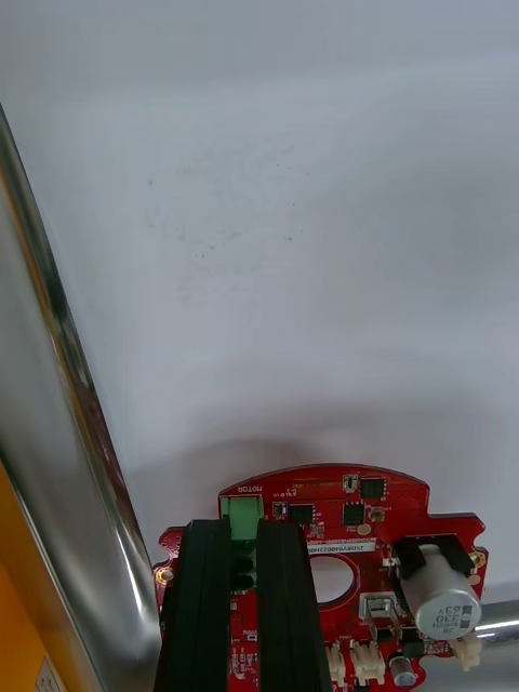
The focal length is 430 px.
The camera sees the circuit board located at [357, 519] at a depth of 0.116 m.
In the depth comparison of the spot at pixel [131, 136] and the spot at pixel [454, 482], the closer one is the spot at pixel [131, 136].
The Euclidean distance from the circuit board located at [357, 519] to the spot at pixel [255, 43] measures 0.119 m.
In this image, the depth of the spot at pixel [255, 43] is roughly 0.091 m.
The spot at pixel [127, 177] appears at a camera distance of 0.099 m.
The distance from the camera to the spot at pixel [375, 72] comes out to 0.094 m.
Measured from the camera, the spot at pixel [150, 266] is 0.107 m away.
Measured point to point, the spot at pixel [375, 72] and the spot at pixel [131, 136] are 0.057 m apart.
